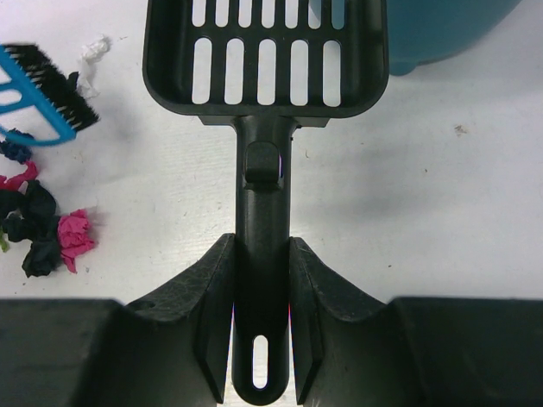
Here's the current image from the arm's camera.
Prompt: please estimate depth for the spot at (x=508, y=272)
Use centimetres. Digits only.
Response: 28.6

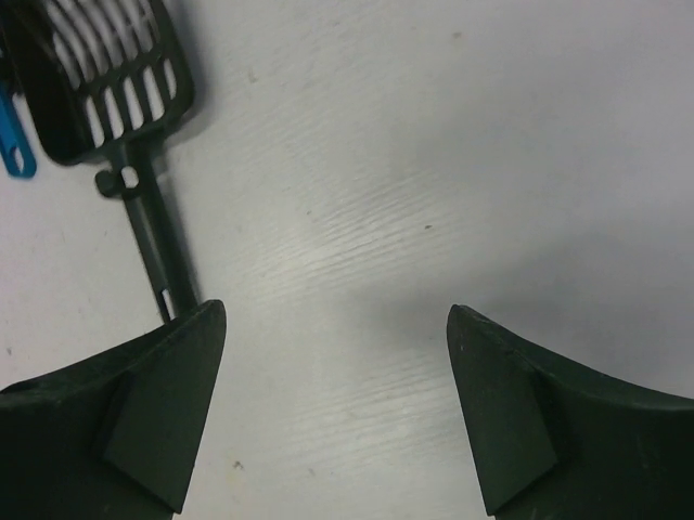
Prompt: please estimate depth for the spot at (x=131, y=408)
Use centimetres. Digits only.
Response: 8.4

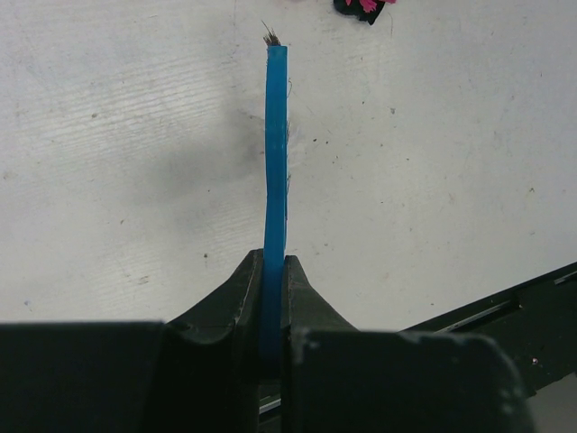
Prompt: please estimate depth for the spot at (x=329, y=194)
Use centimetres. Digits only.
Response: 31.4

